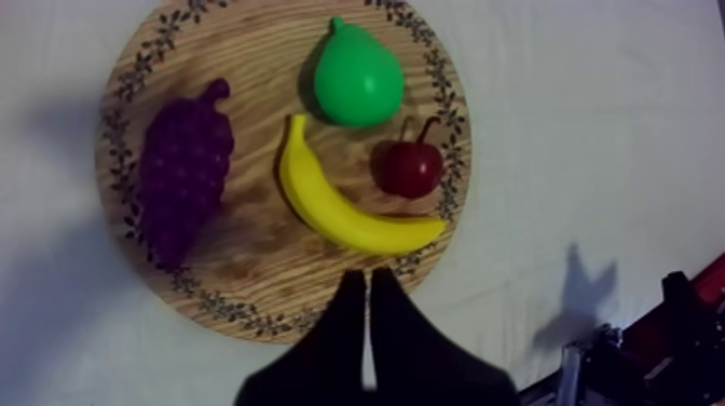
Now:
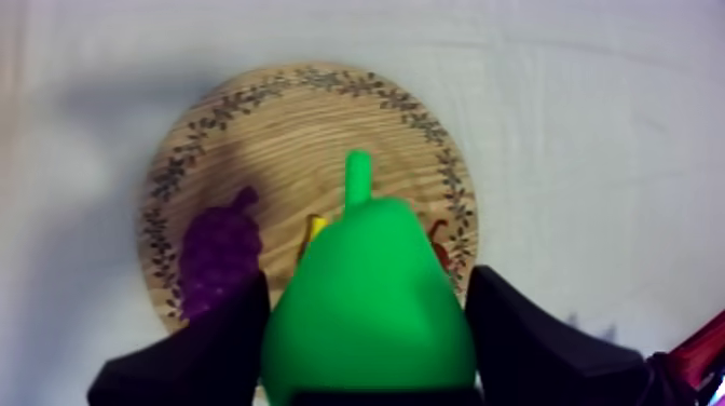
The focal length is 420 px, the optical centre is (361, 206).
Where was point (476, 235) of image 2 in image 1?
[469, 145]
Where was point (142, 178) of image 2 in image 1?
[107, 76]
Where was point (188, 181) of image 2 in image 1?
[154, 79]
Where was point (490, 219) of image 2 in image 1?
[481, 131]
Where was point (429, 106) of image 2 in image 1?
[415, 8]
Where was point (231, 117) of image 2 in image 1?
[206, 10]
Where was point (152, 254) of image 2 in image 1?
[111, 163]
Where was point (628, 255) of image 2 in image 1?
[624, 184]
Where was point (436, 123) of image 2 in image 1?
[422, 23]
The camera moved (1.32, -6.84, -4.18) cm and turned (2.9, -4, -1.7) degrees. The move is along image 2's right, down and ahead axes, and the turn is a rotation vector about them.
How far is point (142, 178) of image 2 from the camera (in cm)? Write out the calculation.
Match in image 1: (107, 76)
Lens distortion: too large to triangulate
Estimated depth: about 34.1 cm
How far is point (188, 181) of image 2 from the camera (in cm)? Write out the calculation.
Match in image 1: (154, 79)
Lens distortion: too large to triangulate
Estimated depth: about 34.7 cm
